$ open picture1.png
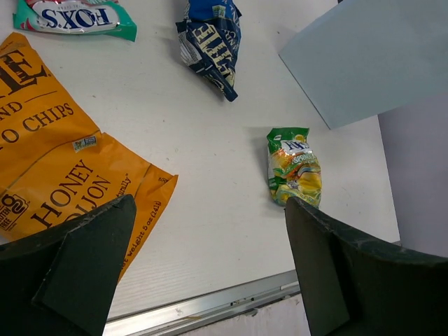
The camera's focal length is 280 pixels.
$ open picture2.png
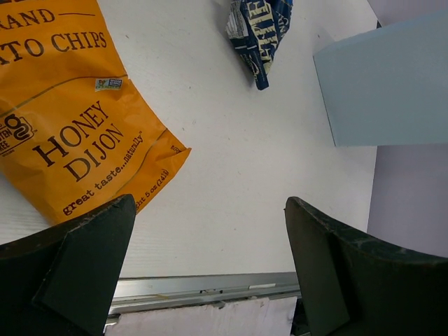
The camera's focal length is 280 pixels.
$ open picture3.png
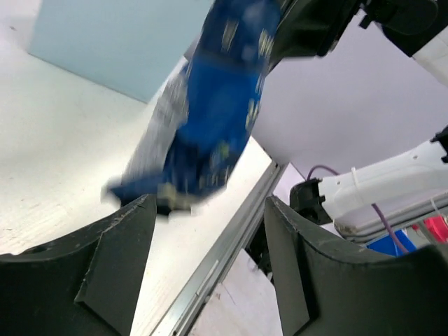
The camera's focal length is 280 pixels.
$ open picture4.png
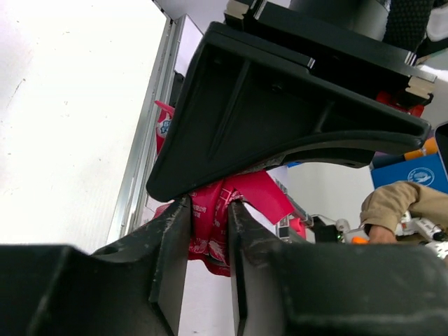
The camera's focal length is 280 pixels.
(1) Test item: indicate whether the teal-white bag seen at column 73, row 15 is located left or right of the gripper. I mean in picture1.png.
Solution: Left
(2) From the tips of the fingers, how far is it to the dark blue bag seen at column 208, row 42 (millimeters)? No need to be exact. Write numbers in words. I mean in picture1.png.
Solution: Three hundred twenty-eight millimetres
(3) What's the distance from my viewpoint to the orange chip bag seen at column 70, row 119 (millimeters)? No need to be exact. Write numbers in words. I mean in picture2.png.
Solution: Two hundred twenty-three millimetres
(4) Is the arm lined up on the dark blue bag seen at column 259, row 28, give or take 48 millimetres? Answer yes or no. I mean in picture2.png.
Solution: No
